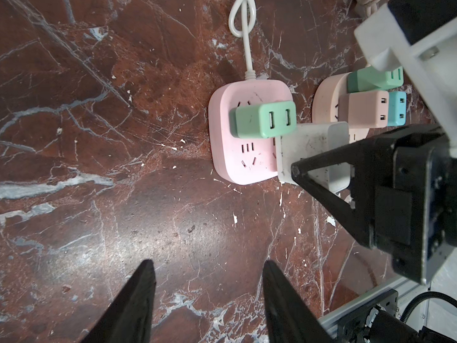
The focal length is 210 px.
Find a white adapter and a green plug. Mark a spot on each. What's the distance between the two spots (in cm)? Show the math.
White adapter: at (315, 138), depth ~ 18.4 cm
Green plug: at (268, 120), depth ~ 17.2 cm
Difference in the image plane ~ 4.5 cm
Depth difference = 18.4 - 17.2 = 1.2 cm
Straight-line distance = sqrt(difference in the image plane**2 + depth difference**2) = sqrt(4.5**2 + 1.2**2) = 4.7 cm
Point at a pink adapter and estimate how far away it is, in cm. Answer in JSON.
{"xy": [243, 158], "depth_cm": 21.4}
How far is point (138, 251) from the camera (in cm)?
20.3
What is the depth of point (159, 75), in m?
0.199
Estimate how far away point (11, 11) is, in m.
0.149
